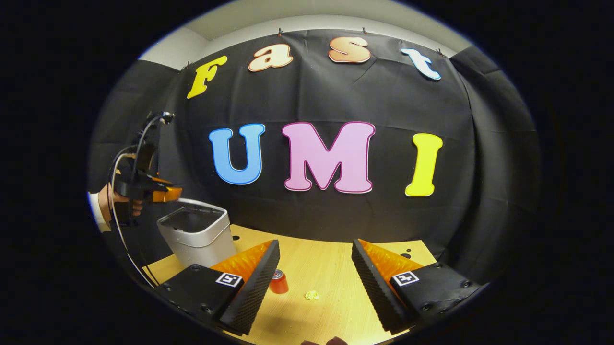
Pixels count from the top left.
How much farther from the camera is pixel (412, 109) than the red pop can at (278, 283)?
11.9 cm.
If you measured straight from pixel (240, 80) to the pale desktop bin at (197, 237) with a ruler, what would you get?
77.4 cm.
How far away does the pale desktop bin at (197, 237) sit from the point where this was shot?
27.2 cm.
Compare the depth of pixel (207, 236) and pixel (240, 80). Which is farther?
Pixel (240, 80).
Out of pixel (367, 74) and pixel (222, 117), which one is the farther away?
Pixel (222, 117).
